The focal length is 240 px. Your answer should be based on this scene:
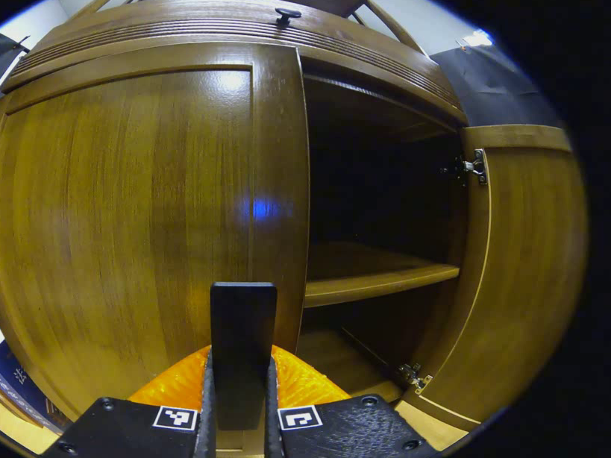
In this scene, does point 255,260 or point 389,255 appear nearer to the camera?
point 255,260

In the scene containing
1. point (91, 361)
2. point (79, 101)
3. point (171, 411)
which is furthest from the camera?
point (91, 361)

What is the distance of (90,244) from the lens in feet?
0.35

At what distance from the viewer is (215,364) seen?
105 millimetres

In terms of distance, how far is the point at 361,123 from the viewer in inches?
11.54

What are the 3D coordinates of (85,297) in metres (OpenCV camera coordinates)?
(-0.153, 0.056, 0.109)

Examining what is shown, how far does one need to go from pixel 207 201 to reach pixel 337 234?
41.8 cm

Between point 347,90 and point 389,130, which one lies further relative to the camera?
point 389,130

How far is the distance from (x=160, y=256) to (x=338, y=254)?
28.4cm

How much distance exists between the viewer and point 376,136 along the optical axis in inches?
13.62

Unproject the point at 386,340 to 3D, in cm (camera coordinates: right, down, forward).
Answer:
(17.5, 23.9, 40.7)

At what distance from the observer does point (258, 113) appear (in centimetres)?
13.5

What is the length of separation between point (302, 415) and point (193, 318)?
11.3 cm

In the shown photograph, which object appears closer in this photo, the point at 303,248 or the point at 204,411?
the point at 204,411

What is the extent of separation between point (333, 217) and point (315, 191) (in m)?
0.07

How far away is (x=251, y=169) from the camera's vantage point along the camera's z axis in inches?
5.56

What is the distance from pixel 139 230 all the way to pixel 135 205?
0.059 ft

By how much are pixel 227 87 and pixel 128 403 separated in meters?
0.20

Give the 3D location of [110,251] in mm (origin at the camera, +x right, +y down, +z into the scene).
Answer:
(-123, 16, 114)

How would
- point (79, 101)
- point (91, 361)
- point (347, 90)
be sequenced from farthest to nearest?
point (347, 90)
point (91, 361)
point (79, 101)

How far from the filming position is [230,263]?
0.478ft

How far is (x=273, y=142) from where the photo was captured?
0.465ft

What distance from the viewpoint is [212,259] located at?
14.2 cm
